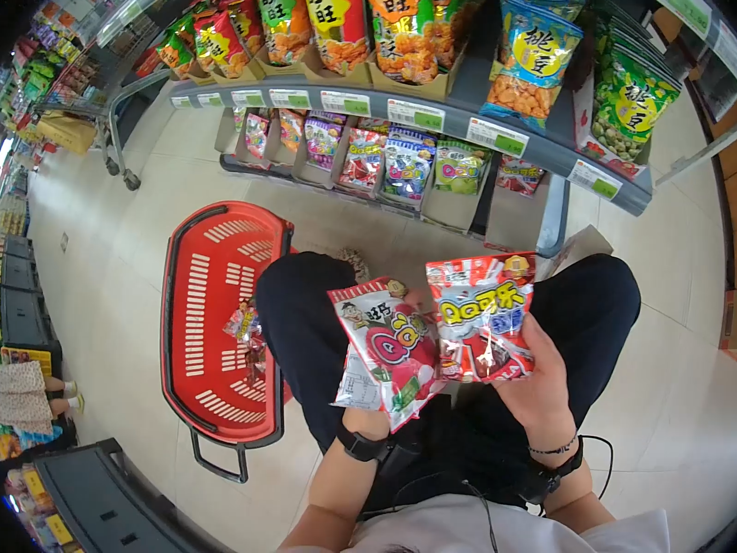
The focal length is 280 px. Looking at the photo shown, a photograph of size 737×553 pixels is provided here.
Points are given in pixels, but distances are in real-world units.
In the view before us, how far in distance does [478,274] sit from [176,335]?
2.011 feet

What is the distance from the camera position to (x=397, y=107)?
1.115ft

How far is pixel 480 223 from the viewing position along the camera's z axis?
0.557 metres

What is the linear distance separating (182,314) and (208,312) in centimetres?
9.0

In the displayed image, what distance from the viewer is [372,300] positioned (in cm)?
28.2

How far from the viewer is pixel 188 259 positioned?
1.826ft

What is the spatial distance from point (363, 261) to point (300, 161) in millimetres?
314

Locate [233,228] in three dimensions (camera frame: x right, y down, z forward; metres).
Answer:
(-0.309, -0.108, 0.590)

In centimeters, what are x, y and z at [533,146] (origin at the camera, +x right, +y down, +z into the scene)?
(21.4, -17.1, 29.7)

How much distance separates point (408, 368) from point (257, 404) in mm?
515

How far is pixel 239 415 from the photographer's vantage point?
0.519 meters

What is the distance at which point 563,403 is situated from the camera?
209mm

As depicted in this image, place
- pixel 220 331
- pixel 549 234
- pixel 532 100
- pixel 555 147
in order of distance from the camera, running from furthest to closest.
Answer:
pixel 220 331, pixel 549 234, pixel 555 147, pixel 532 100

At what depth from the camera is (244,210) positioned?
503 millimetres

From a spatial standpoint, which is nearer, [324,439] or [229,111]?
[324,439]

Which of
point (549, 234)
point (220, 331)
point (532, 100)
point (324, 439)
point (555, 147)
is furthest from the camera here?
point (220, 331)

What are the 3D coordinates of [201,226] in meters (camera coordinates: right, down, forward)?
(-0.386, -0.113, 0.567)

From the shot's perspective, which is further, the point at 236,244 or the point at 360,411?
the point at 236,244

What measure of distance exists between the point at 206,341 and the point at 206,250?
22.4 centimetres

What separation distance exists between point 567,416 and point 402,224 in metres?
0.665

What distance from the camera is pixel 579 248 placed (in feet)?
1.884

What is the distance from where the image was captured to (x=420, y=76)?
0.911ft
